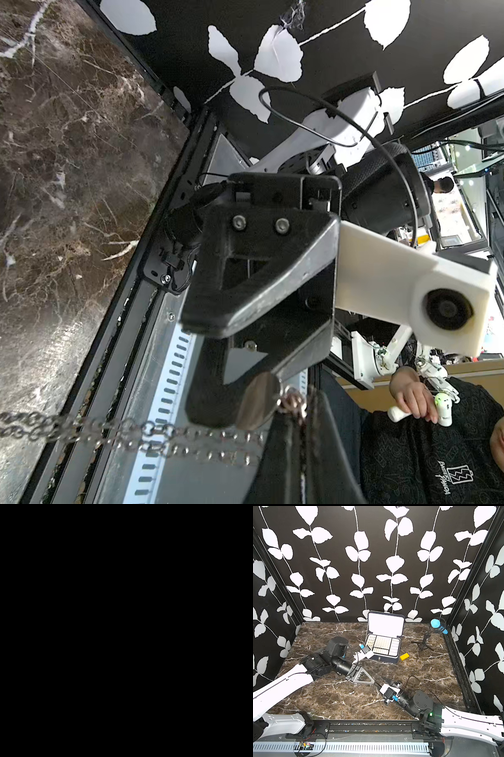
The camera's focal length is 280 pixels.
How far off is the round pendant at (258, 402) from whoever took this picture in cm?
10.1 cm
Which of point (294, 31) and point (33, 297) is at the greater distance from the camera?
point (294, 31)
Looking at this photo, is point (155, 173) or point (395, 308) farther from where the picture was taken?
point (155, 173)
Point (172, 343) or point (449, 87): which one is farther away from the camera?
point (449, 87)
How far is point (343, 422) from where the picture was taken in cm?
83.5 cm
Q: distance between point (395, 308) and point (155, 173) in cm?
44.9 cm
